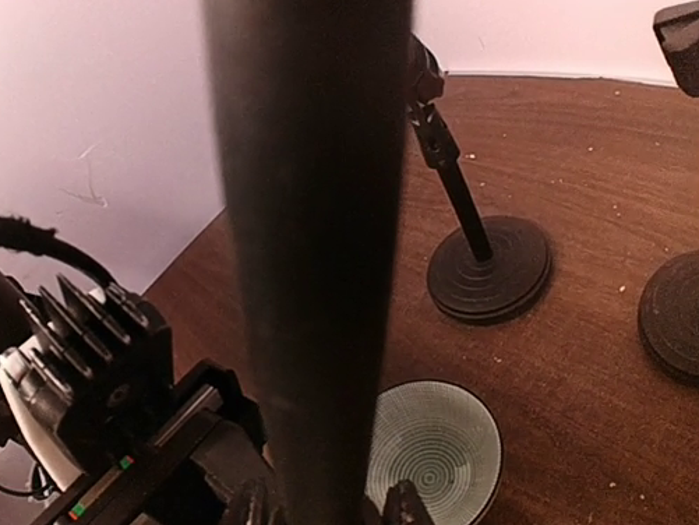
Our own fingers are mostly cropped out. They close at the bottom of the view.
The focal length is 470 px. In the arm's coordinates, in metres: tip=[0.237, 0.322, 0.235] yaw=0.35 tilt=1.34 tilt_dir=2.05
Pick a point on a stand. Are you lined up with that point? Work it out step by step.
Stand: at (307, 196)
Where the gripper would land if lowered vertically: below the image
Gap right in the image ≈ 0.039 m
Gap up in the image ≈ -0.010 m, ignoring height (the point only appears above the landing spot because of the viewpoint)
Image right, in the arm's axes = (cos(yaw), sin(yaw)) = (cos(0.35), sin(0.35)) = (0.939, 0.343)
Image up, in the arm's axes = (-sin(yaw), cos(yaw)) = (-0.343, 0.939)
Move = gap right · image right + gap up · image up = 0.039 · (0.939, 0.343) + (-0.010) · (-0.343, 0.939) = (0.040, 0.004) m
New position = tip + move = (0.237, 0.322) + (0.040, 0.004) = (0.277, 0.326) m
Distance to move = √(0.040² + 0.004²) = 0.040 m
Lined up (within 0.02 m)? 0.040 ≥ 0.02, so no
